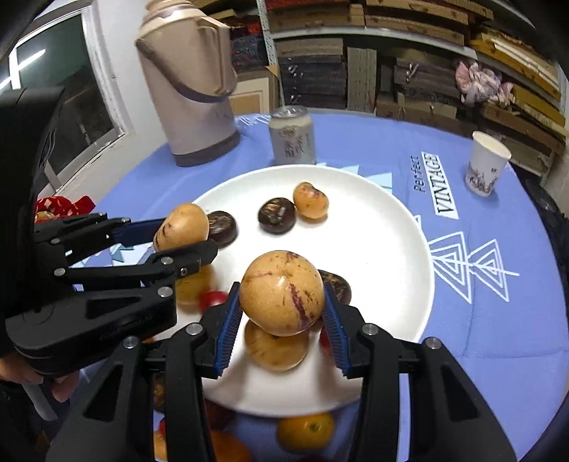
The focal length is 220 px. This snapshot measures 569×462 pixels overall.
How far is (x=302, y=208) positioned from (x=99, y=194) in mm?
1331

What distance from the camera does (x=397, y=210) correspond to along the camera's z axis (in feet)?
0.643

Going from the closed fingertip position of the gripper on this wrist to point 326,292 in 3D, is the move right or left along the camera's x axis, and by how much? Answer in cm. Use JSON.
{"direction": "right", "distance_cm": 2.2}

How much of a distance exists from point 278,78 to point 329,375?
1.392 metres

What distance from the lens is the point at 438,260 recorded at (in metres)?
0.183

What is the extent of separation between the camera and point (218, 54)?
272 mm

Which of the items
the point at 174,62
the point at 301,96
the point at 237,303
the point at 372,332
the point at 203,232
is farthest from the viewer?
the point at 301,96

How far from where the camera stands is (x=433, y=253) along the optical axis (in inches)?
7.49

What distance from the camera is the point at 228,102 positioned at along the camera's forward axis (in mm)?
376

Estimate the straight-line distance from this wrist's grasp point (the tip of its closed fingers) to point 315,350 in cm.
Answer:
5.9

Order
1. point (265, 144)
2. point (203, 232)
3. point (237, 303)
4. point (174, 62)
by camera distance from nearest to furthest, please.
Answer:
point (237, 303) → point (203, 232) → point (174, 62) → point (265, 144)

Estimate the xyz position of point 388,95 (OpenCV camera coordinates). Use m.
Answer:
(0.687, -0.890, 1.071)

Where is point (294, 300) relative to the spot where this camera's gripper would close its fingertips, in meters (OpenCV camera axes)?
(0.005, -0.008, -0.037)

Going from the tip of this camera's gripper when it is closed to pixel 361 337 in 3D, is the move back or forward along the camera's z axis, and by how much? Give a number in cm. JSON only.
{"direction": "back", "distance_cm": 6.1}

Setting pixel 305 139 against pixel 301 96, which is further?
pixel 301 96

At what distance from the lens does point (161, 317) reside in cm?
7.8

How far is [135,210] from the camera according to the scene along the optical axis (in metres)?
0.330

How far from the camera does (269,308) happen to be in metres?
0.092

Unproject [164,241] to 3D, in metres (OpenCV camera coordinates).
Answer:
(-0.076, 0.005, 0.129)

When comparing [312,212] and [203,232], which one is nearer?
[203,232]

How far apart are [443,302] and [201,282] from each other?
0.706 feet

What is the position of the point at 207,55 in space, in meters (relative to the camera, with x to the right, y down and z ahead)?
(-0.131, -0.319, 0.277)

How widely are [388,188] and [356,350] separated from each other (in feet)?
0.845

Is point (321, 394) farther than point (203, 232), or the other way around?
point (203, 232)

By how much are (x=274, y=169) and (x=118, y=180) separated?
1289 mm

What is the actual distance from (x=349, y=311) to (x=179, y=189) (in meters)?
0.349

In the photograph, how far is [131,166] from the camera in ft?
3.608
